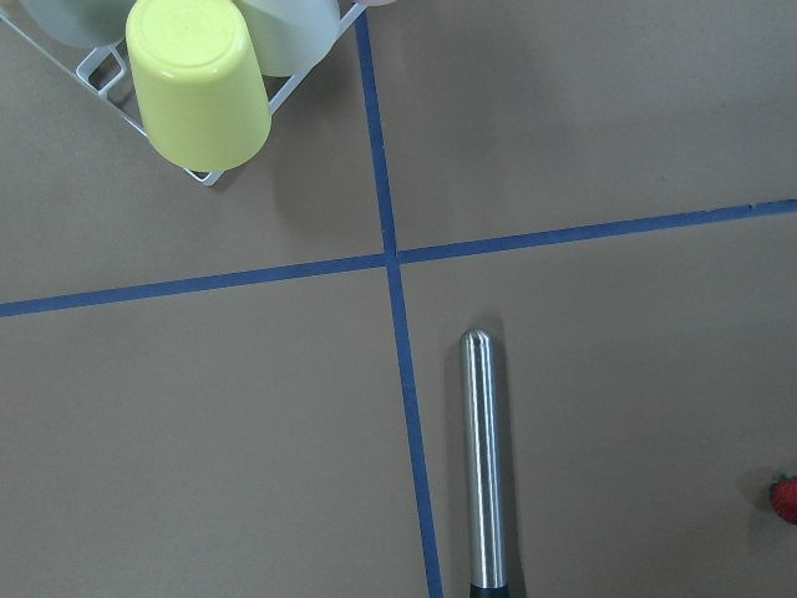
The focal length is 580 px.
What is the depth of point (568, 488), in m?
0.414
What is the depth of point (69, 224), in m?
0.435
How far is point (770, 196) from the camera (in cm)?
42.4
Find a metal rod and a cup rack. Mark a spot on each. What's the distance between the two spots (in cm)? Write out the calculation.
Metal rod: at (488, 567), depth ≈ 39.3 cm
Cup rack: at (101, 77), depth ≈ 43.8 cm
Offset in the image plane ≈ 45.2 cm
Depth offset = 43.8 − 39.3 = 4.5 cm
Straight-line distance = √(offset in the image plane² + depth offset²) = √(45.2² + 4.5²) = 45.4 cm
